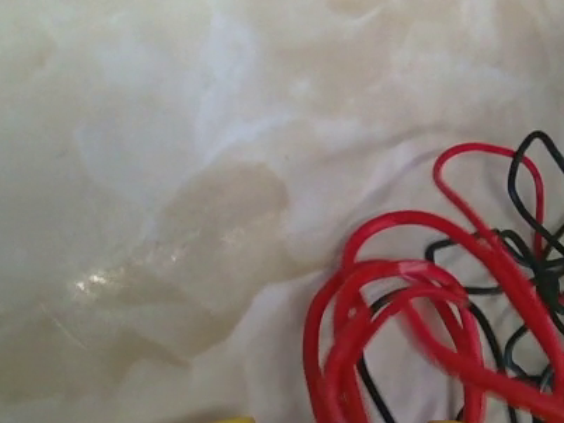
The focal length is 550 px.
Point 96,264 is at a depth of 8.9 centimeters.
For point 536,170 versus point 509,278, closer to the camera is point 509,278.
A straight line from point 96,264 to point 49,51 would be 3.4 centimeters long.
